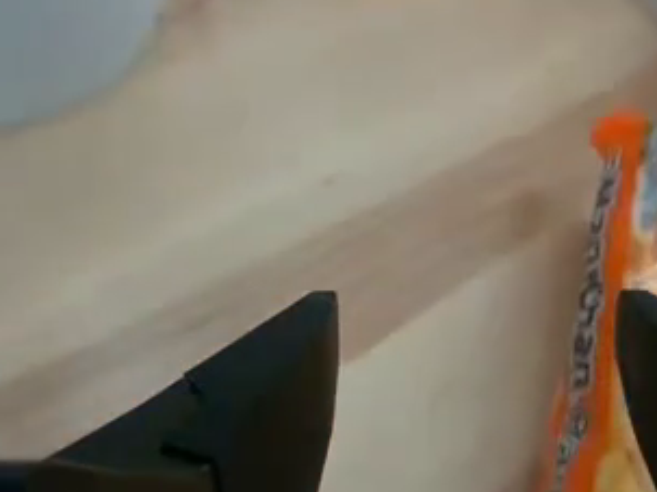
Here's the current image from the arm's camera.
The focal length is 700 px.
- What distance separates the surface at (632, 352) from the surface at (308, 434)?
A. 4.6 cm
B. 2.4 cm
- A.
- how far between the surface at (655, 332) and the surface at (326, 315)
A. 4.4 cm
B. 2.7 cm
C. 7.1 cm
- A.
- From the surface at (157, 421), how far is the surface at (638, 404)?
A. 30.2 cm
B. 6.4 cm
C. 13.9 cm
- B.
